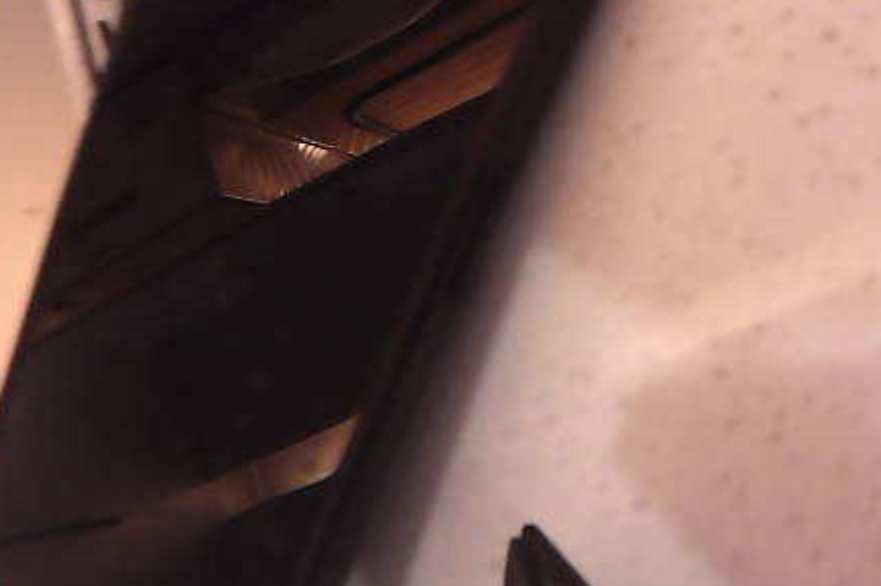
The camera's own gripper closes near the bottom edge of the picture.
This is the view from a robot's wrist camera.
- What vertical offset, in the gripper frame, lies between the phone near column 308, row 181 and the gripper's approach axis (meters)?
- Up: 0.014 m.
- From the tips of the fingers, how far forward along the approach axis is the phone near column 308, row 181 (meters)?
- 0.053 m.
- How much lateral travel brings the tool tip in line with the phone near column 308, row 181 (meters)?
- Right: 0.006 m.
